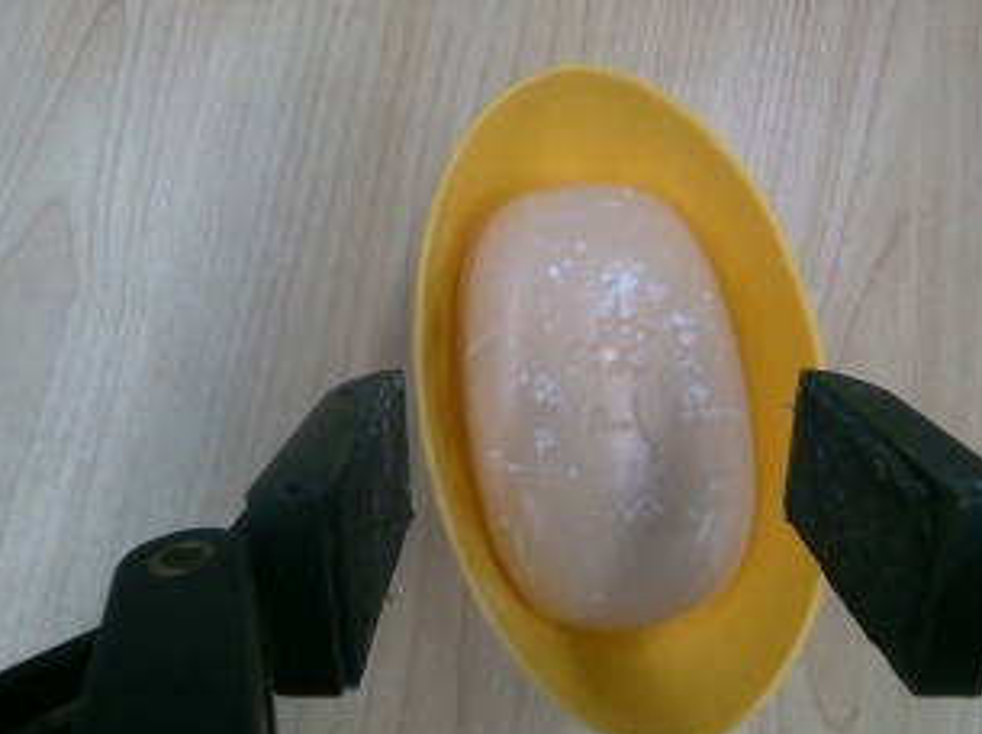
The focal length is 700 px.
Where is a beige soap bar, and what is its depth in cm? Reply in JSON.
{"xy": [600, 362], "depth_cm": 12.1}
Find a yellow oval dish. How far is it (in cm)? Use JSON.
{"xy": [658, 684], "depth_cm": 12.9}
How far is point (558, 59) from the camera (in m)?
0.199
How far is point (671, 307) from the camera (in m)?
0.135
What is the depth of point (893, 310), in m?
0.194
